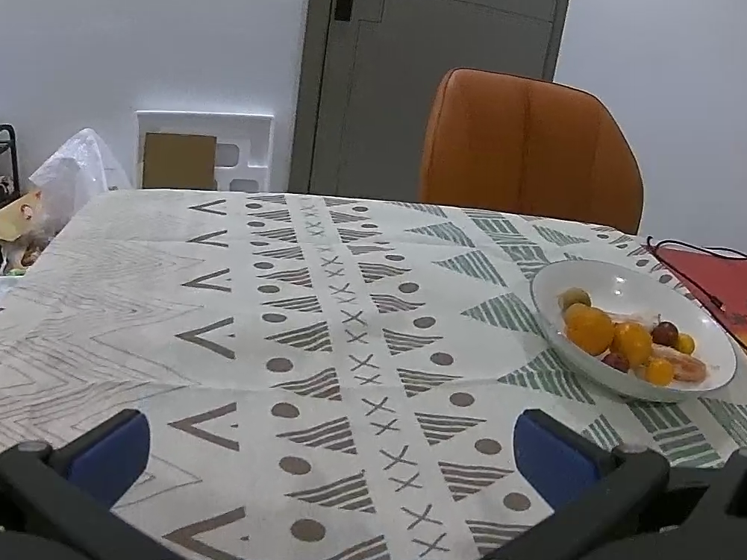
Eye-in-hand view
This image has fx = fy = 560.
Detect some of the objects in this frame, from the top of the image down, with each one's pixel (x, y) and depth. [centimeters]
brown leather chair: [494, 141], 92.8 cm
brown cardboard box: [170, 160], 178.0 cm
white plastic bag: [84, 168], 157.8 cm
white bowl: [612, 288], 51.4 cm
orange fruit: [591, 329], 42.2 cm
orange fruit: [631, 340], 41.6 cm
orange fruit: [659, 371], 39.9 cm

